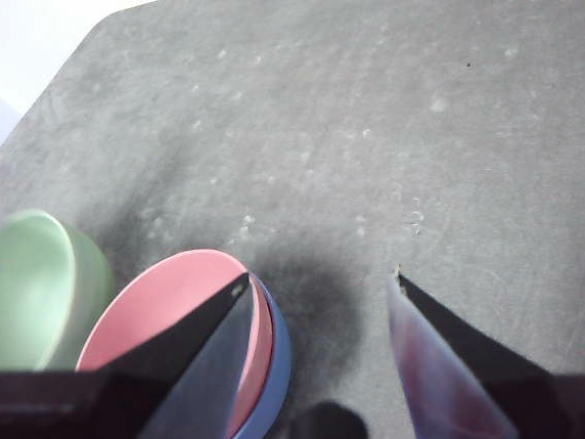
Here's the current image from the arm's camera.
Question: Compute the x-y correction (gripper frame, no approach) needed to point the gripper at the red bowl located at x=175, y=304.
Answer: To center the red bowl located at x=175, y=304 on the tool axis, the gripper moves 4.6 inches to the left and 5.7 inches down.

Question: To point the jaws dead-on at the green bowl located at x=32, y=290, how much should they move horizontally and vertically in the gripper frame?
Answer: Shift 10.8 inches to the left and 6.8 inches down.

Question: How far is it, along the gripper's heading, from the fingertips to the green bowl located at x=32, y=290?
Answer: About 10.8 inches along the axis.

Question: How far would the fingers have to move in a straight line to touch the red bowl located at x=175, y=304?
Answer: Estimated at 11.1 inches.

